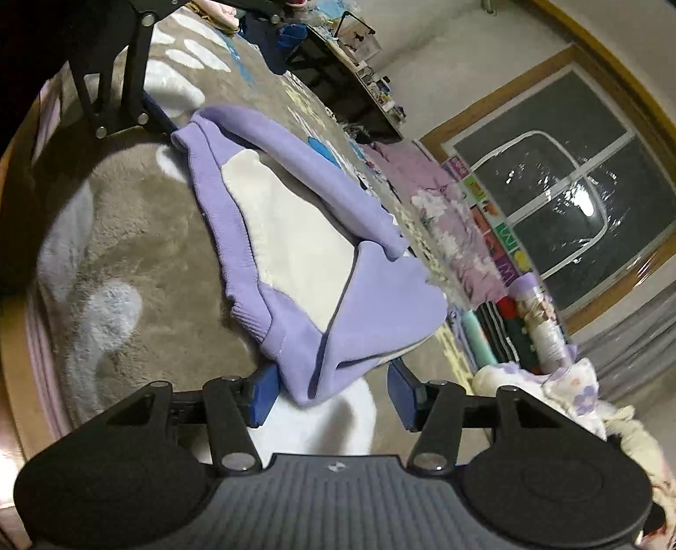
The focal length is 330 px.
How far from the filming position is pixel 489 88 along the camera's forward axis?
5.848 feet

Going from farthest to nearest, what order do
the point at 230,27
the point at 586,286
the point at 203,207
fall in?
1. the point at 586,286
2. the point at 230,27
3. the point at 203,207

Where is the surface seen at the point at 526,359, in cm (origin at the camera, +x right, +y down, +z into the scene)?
(32.7, 14.2, 48.6)

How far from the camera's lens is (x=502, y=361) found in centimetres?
50.3

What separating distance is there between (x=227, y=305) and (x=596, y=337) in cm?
201.5

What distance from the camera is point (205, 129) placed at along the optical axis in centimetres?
19.0

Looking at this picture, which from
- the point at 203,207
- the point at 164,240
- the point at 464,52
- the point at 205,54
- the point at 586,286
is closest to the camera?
the point at 164,240

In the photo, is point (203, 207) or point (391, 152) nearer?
point (203, 207)

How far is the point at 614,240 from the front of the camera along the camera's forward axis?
1.428 meters

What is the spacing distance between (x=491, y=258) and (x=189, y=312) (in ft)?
5.998

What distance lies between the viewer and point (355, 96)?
2149 millimetres

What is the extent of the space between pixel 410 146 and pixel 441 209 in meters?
0.692

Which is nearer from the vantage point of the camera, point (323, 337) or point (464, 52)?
point (323, 337)

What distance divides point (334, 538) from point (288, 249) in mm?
179

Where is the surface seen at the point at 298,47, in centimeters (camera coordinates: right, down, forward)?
(-18.6, -109.1, 128.3)

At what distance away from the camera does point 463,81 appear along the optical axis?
185.8 centimetres

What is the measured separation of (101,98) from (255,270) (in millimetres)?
133

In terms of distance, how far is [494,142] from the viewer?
1.781 meters

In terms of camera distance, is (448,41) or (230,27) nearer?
(230,27)

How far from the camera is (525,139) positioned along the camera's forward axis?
168.4cm

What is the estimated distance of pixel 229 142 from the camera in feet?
0.683

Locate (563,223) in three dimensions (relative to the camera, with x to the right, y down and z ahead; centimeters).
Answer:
(131.8, -31.4, 156.7)

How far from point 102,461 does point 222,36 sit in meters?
0.583
